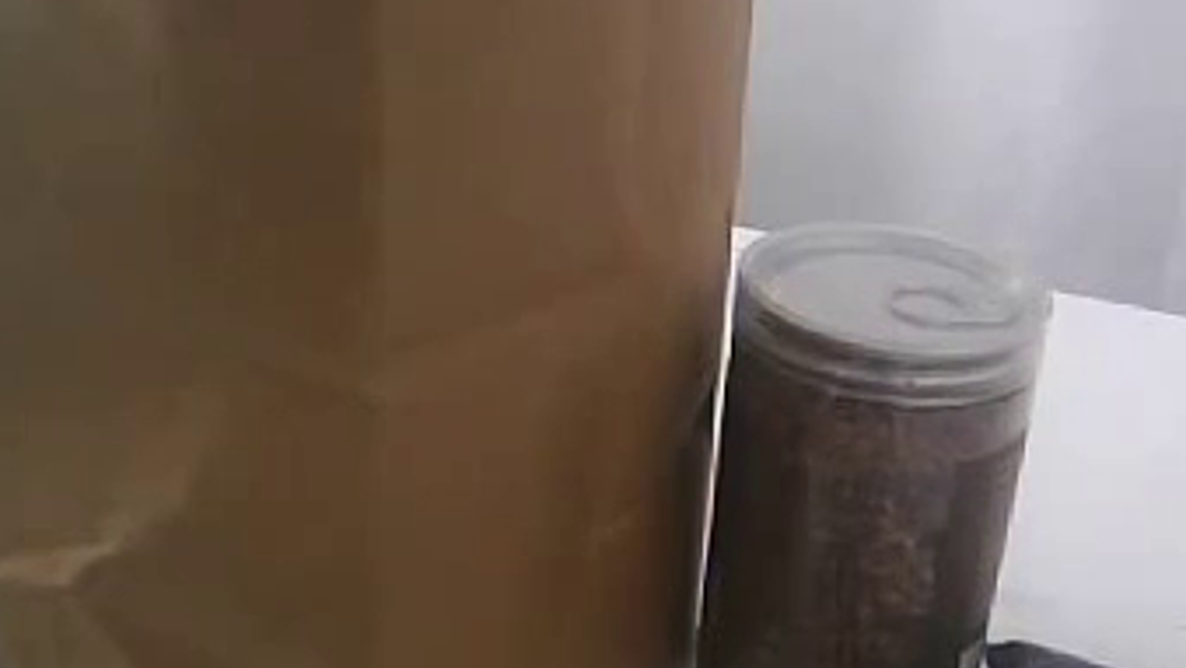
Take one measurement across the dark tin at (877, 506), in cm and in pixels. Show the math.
Physical size ≈ 7.1 cm
Endpoints: (717, 489), (1009, 520)
Size in pixels = sqrt((1009 - 717)^2 + (520 - 489)^2) = 294 px
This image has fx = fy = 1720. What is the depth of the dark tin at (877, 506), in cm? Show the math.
Depth = focal length * physical size / size in pixels = 1720 * 7.1 / 294 = 41.5 cm
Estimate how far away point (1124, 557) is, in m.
0.545
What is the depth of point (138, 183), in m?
0.296
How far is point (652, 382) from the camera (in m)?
0.405
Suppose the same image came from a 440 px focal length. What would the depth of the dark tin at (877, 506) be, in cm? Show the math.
Depth = focal length * physical size / size in pixels = 440 * 7.1 / 294 = 10.6 cm
